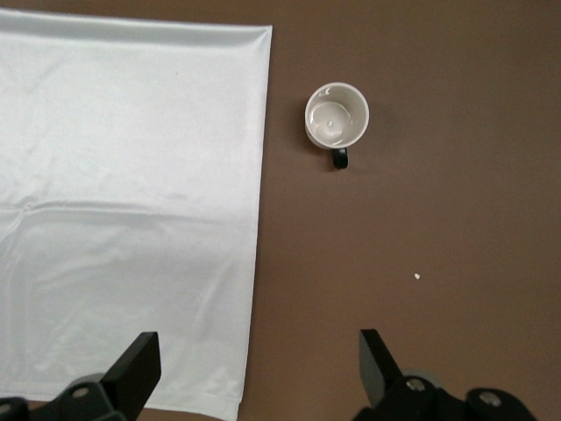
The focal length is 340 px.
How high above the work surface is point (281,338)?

0.000 m

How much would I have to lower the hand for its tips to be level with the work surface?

0.444 m

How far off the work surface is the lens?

0.601 m

